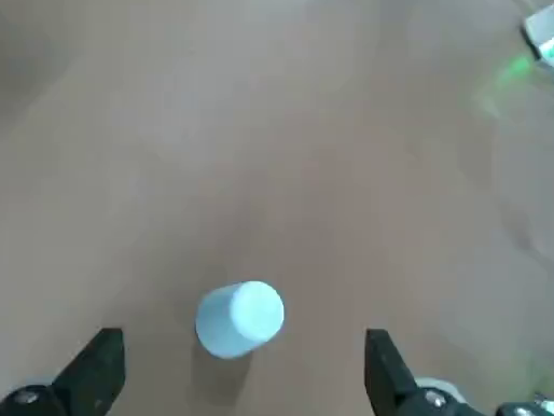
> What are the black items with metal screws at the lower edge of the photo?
The gripper's jaws
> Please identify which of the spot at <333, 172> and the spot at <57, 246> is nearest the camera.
The spot at <57, 246>
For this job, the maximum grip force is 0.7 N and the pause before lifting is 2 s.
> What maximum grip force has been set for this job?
The maximum grip force has been set to 0.7 N.
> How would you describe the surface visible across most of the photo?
A smooth, plain, brownish-beige surface
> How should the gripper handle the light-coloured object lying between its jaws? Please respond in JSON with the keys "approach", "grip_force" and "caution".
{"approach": "centre the open jaws on either side of the object before closing", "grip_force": "gentle", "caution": "avoid squeezing hard or knocking it, as it may roll or deform"}
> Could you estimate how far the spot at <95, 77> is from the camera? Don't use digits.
Fifty centimetres
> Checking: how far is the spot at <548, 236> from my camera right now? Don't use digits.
Eighty-one centimetres
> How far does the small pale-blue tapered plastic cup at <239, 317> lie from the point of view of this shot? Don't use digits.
Thirty-nine centimetres
